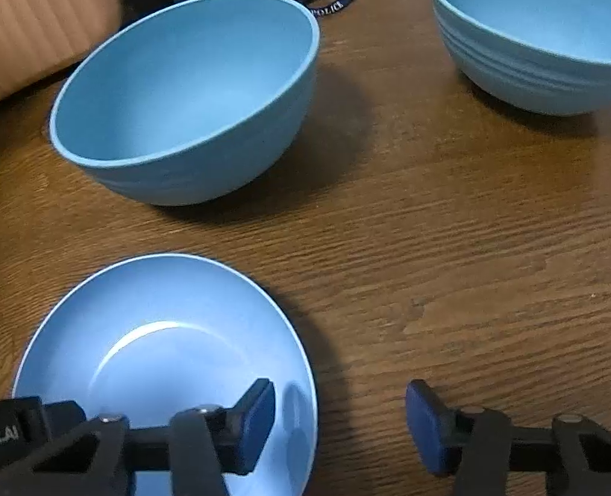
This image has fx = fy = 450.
Q1. Do you think the spot at pixel (511, 321) or the spot at pixel (487, 449) is closer to the camera? Format: JSON
A1. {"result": "spot at pixel (487, 449)"}

Q2. Compare the spot at pixel (137, 365) with the spot at pixel (155, 0): which one is closer to the camera? Format: JSON
A2. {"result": "spot at pixel (137, 365)"}

Q3. the spot at pixel (419, 372) further from lens than the spot at pixel (485, 484)
Format: JSON
A3. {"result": true}

Q4. What depth does the camera see the spot at pixel (363, 390) at (centimetres)? Format: JSON
A4. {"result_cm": 18.4}

